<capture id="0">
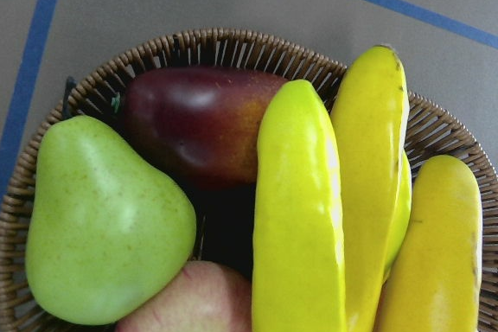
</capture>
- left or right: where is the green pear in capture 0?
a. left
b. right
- a. left
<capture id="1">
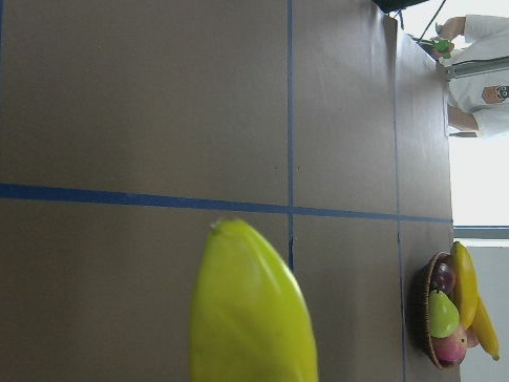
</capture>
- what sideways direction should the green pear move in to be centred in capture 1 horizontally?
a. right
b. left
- b. left
